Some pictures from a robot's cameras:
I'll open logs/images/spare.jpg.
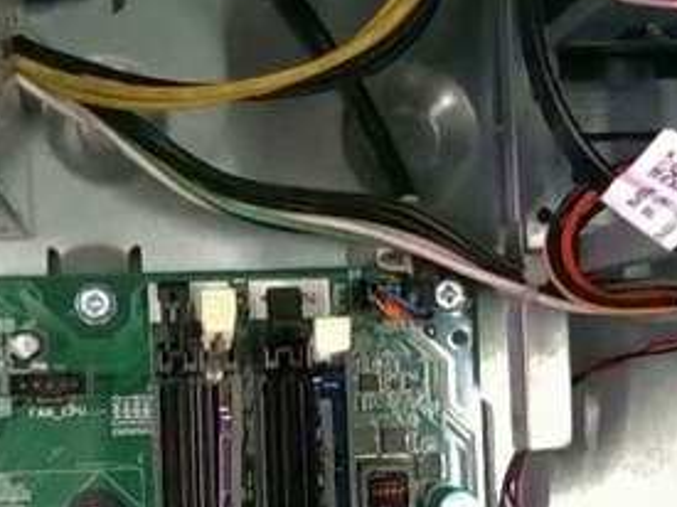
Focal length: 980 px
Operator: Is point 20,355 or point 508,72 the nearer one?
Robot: Point 20,355.
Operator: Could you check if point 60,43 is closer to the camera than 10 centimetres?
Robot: Nope.
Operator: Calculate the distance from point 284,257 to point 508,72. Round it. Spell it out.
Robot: Six centimetres.
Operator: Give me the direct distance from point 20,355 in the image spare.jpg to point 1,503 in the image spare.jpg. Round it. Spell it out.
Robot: Three centimetres.
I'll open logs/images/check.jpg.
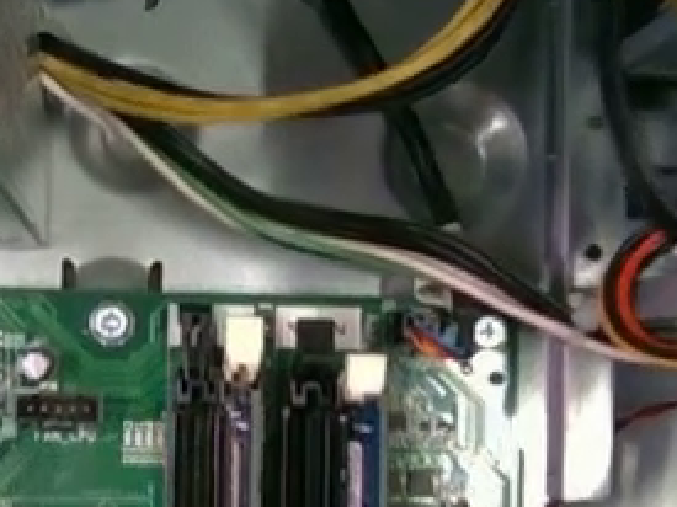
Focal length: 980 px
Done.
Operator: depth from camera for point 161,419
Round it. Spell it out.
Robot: Eighteen centimetres.
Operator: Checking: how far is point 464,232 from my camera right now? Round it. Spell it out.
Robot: Twenty-one centimetres.
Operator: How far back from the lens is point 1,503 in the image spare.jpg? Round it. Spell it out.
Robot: Eighteen centimetres.
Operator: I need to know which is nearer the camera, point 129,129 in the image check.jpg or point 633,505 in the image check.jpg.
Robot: Point 129,129 in the image check.jpg.
